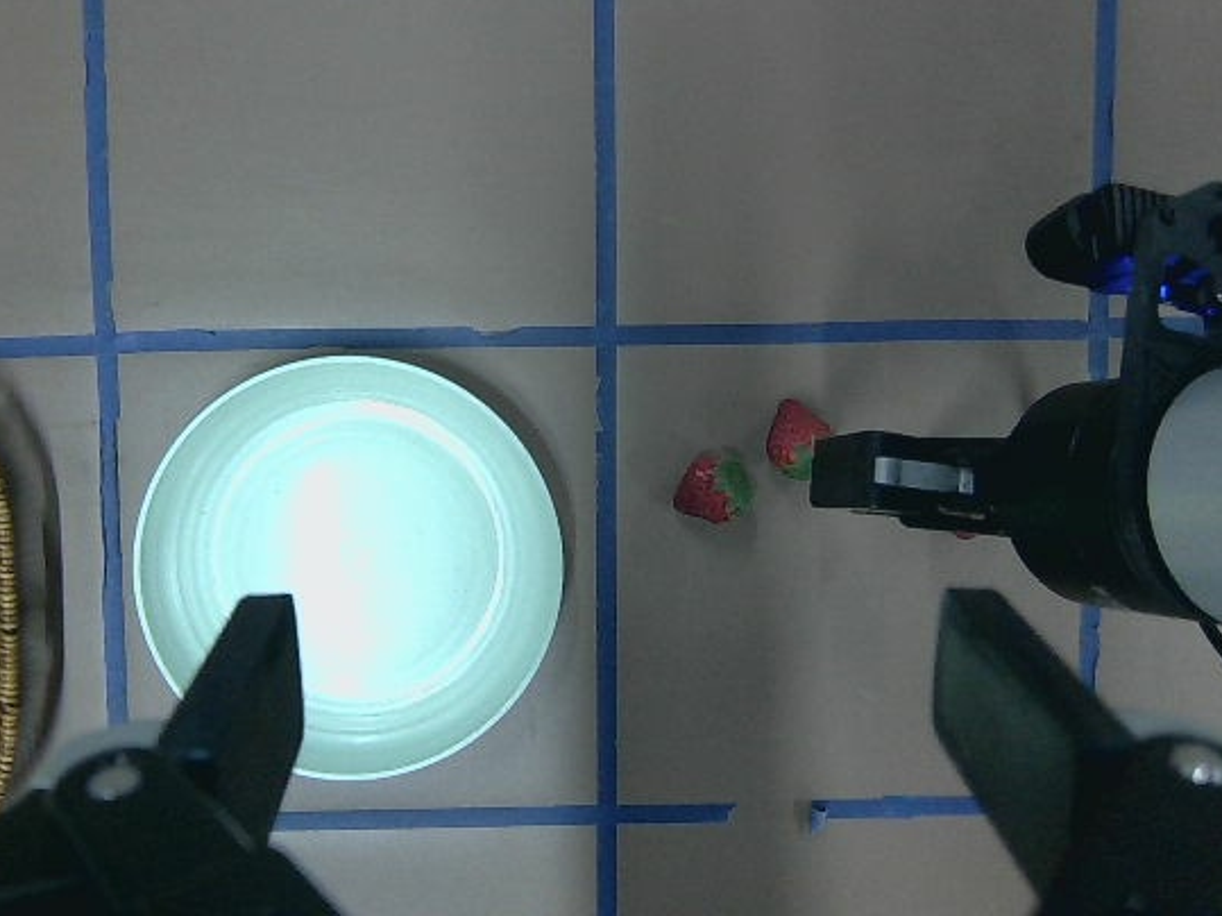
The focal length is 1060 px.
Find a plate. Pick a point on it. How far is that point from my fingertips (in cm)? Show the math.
Where the fingertips would meet: pixel (616, 625), depth: about 15.9 cm
Plate: pixel (357, 486), depth: about 50.3 cm
Forward = object depth - fingertip depth = 50.3 - 15.9 = 34.4 cm
Right of the fingertips: about -9.8 cm
Down from the fingertips: about 1.8 cm
Straight-line distance = sqrt(forward^2 + right^2 + down^2) = sqrt(34.4^2 + (-9.8)^2 + 1.8^2) = 35.8 cm
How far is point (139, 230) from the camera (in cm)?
50.1
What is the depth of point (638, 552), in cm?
51.6
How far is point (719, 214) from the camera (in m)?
0.506
